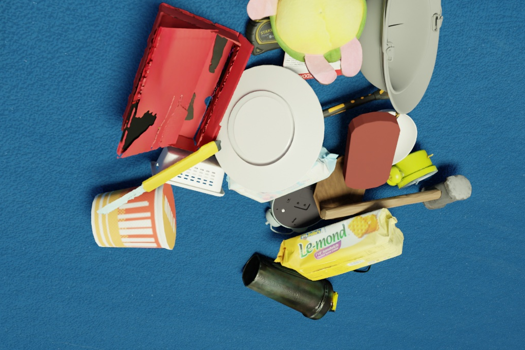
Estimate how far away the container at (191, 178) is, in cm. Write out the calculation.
Edge pixels: (151, 162), (223, 179)
Real size across the view: about 13.1 cm
Size in the image = sqrt((223 - 151)^2 + (179 - 162)^2) = 74 px
Focal length: about 470 px
Depth = focal length * real size / size in the image = 470 * 13.1 / 74 = 83.2 cm
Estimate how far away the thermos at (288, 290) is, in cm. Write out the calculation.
Edge pixels: (242, 269), (333, 305)
Real size across the view: about 21.6 cm
Size in the image = sqrt((333 - 242)^2 + (305 - 269)^2) = 98 px
Depth = focal length * real size / size in the image = 470 * 21.6 / 98 = 103.6 cm
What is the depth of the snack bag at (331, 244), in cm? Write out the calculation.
Edge pixels: (274, 261), (396, 220)
Real size across the view: about 25.7 cm
Size in the image = sqrt((396 - 274)^2 + (261 - 220)^2) = 129 px
Depth = focal length * real size / size in the image = 470 * 25.7 / 129 = 93.6 cm
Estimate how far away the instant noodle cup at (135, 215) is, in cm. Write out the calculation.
Edge pixels: (91, 216), (176, 216)
Real size across the view: about 15.1 cm
Size in the image = 176 - 91 = 85 px
Depth = focal length * real size / size in the image = 470 * 15.1 / 85 = 83.5 cm
